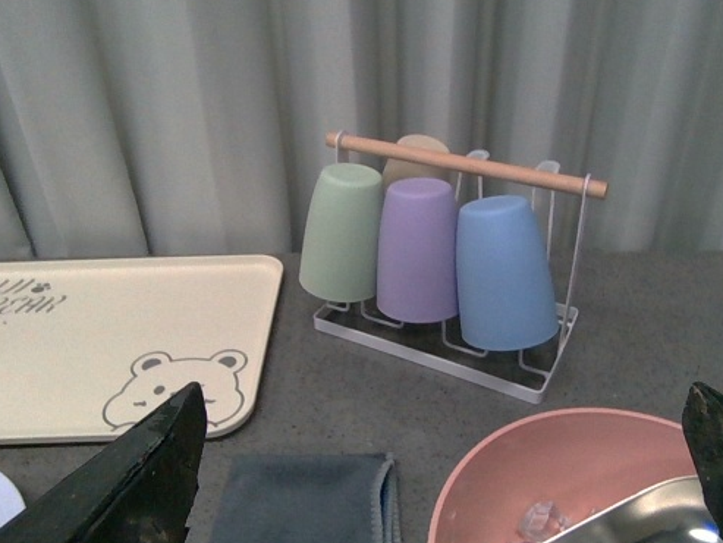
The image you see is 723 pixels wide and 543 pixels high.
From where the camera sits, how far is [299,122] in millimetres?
658

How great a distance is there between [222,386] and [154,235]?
284 mm

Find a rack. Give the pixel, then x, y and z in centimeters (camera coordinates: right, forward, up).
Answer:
(465, 165), at (8.6, 47.7, 8.8)

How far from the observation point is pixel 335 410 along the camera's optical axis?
0.485 meters

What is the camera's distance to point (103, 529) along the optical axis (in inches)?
2.81

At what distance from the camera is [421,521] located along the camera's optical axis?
0.390m

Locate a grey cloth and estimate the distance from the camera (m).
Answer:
(304,531), 0.378 m

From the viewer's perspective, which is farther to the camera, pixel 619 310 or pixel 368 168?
pixel 619 310

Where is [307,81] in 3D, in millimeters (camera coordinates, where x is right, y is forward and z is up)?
(-58, 628, 204)

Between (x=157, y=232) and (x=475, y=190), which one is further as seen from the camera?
(x=157, y=232)

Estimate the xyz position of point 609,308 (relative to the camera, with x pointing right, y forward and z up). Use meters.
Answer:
(0.254, 0.589, -0.038)

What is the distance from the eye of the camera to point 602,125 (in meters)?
0.656

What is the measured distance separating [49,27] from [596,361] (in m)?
0.607

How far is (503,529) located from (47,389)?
16.20 inches

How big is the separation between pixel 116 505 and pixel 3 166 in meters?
0.729

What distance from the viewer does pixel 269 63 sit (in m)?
0.616

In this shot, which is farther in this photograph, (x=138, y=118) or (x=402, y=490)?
(x=138, y=118)

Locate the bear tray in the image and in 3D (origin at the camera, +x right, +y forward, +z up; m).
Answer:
(78, 339), at (-0.279, 0.586, -0.067)

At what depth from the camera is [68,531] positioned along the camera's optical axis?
2.65 inches

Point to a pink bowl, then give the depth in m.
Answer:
[502, 482], 0.330 m

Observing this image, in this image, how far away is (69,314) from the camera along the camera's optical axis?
24.58 inches
